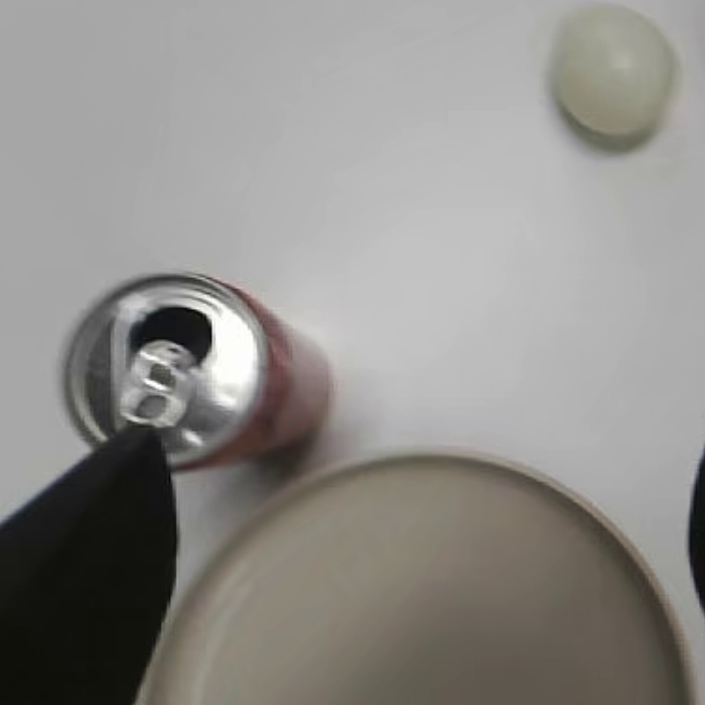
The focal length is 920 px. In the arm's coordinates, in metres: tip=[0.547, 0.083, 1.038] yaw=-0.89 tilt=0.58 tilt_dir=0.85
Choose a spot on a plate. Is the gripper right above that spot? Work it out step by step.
Plate: at (428, 619)
Spot straight below the gripper: (497, 459)
Gap right in the picture ≈ -0.029 m
Gap up in the picture ≈ -0.061 m
Picture right, in the arm's axes = (cos(yaw), sin(yaw)) = (cos(-0.89), sin(-0.89)) = (0.629, -0.777)
Picture up, in the arm's axes = (-sin(yaw), cos(yaw)) = (0.777, 0.629)
Move = gap right × picture right + gap up × picture up = -0.029 × (0.629, -0.777) + (-0.061) × (0.777, 0.629) = (-0.066, -0.016) m
Target = tip + move = (0.547, 0.083) + (-0.066, -0.016) = (0.481, 0.067) m
Length of the move = √((-0.066)² + (-0.016)²) = 0.068 m
Lined up (within 0.02 m)? 0.068 ≥ 0.02, so no
